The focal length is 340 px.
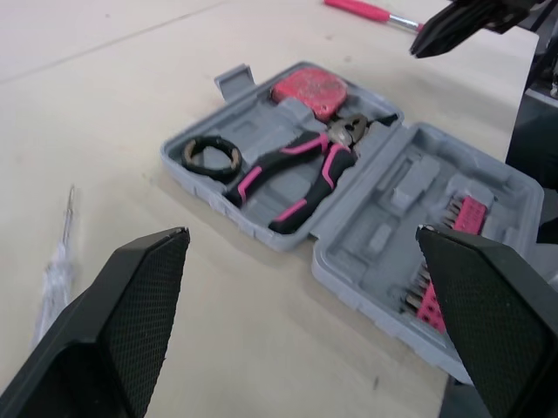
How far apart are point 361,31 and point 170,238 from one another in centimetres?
47.7

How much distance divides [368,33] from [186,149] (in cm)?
36.0

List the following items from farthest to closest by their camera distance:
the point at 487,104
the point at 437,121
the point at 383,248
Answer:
1. the point at 487,104
2. the point at 437,121
3. the point at 383,248

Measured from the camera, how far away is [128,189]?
232 millimetres

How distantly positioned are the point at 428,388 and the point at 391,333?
0.034 metres

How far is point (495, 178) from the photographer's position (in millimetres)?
286

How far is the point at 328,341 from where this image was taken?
0.189m

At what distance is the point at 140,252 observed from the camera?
7.5 centimetres

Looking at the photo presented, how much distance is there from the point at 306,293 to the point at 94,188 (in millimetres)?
155

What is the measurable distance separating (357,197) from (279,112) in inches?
4.50

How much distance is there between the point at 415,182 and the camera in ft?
0.853

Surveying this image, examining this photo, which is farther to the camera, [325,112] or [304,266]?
[325,112]

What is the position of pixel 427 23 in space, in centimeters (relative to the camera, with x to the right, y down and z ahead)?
(14.0, -17.7, 31.6)

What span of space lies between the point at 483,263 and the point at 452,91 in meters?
0.409

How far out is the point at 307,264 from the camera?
0.721 ft

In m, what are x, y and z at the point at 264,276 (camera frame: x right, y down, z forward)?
(-0.008, 0.039, 0.208)

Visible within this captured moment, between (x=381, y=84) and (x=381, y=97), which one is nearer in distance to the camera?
(x=381, y=97)

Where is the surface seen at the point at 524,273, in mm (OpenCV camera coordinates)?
(48, 12, 66)

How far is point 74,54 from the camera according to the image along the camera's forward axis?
0.317m

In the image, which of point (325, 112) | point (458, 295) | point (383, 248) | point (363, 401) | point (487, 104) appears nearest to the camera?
point (458, 295)

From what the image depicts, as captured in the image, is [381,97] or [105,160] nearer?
[105,160]

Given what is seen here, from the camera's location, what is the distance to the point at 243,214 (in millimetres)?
211

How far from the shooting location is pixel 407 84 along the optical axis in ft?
1.307
